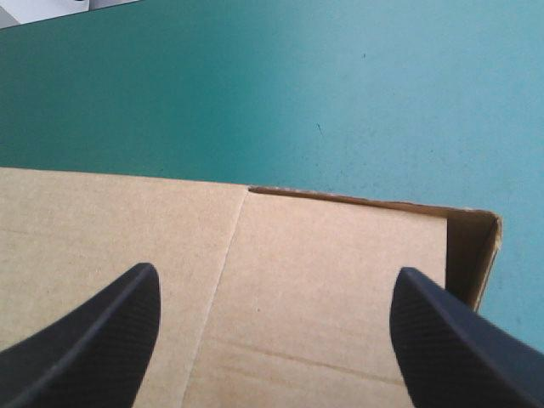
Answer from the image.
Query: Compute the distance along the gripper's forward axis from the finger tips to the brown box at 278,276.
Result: Roughly 4.5 cm ahead of the tips.
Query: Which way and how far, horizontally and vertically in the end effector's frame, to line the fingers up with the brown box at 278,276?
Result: Move the gripper 0.2 cm right and 2.3 cm down.
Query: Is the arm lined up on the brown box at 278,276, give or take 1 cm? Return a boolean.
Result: false
